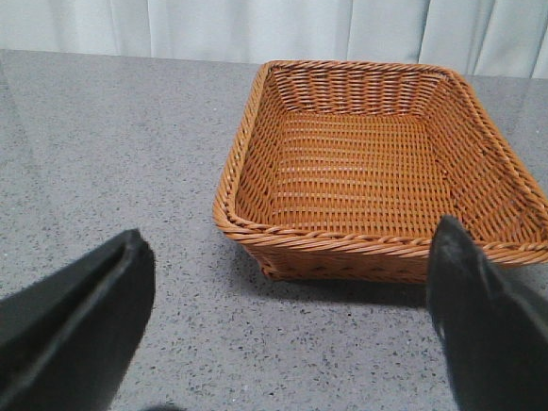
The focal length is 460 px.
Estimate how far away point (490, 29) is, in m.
0.720
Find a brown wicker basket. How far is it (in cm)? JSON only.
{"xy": [351, 158], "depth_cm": 49.5}
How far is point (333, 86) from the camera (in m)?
0.577
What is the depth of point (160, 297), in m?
0.335
